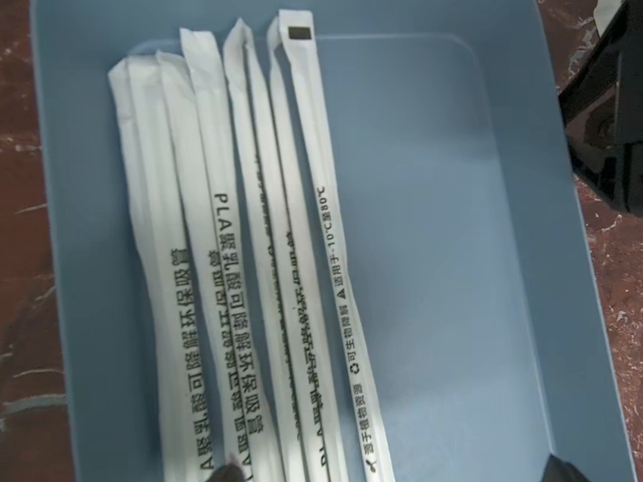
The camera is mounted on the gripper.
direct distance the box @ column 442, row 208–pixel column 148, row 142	13cm
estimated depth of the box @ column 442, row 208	19cm
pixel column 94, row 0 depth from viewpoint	16cm
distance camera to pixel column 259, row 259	17cm
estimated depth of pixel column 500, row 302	18cm
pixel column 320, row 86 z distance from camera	18cm
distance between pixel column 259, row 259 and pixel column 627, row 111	14cm
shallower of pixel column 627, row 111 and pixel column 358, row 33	pixel column 627, row 111
